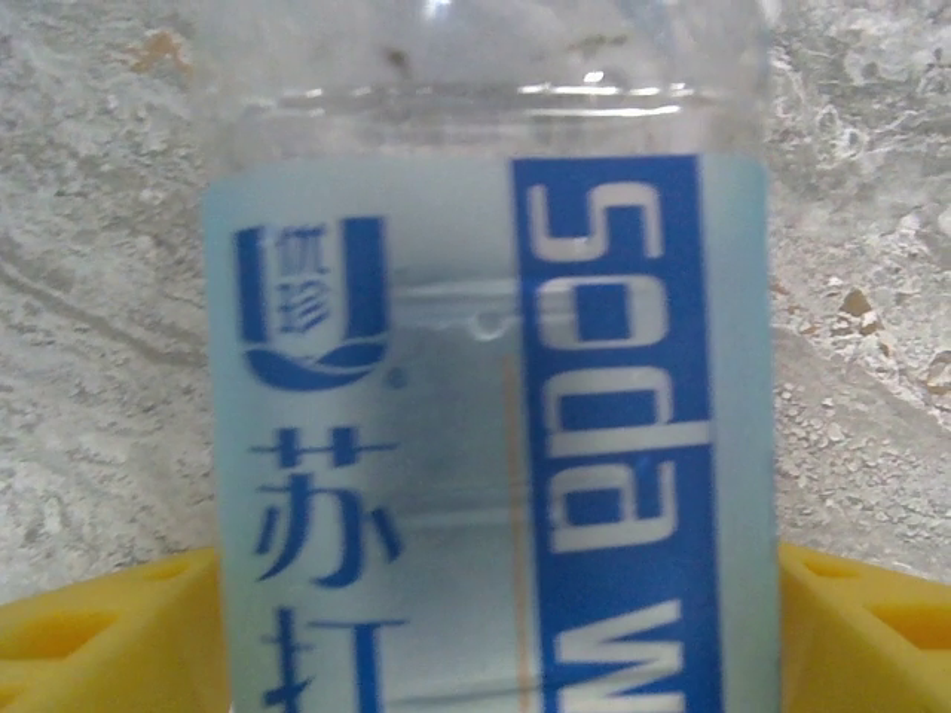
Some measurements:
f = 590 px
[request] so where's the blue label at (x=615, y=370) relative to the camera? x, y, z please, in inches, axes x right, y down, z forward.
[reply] (0.5, 0.1, 2.4)
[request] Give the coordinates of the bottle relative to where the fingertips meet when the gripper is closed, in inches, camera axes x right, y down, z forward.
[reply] (0.0, -2.0, -1.3)
